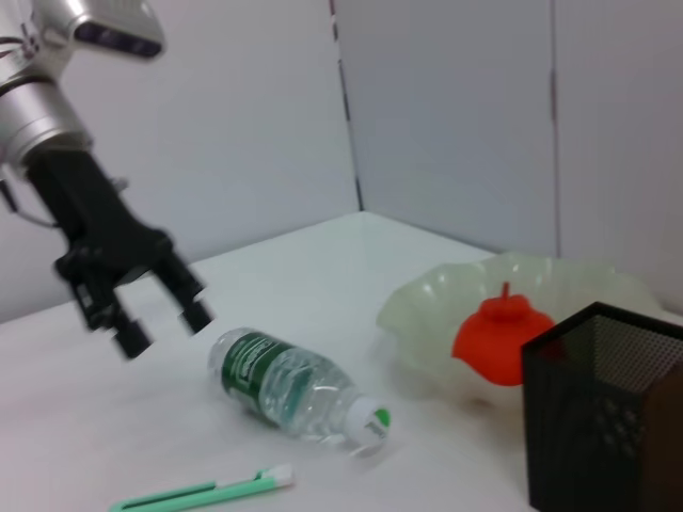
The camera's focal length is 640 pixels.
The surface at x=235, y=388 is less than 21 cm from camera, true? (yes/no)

No

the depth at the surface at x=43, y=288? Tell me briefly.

Around 86.4 cm.

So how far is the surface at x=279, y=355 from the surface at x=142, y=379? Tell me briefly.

Close to 19.5 cm.

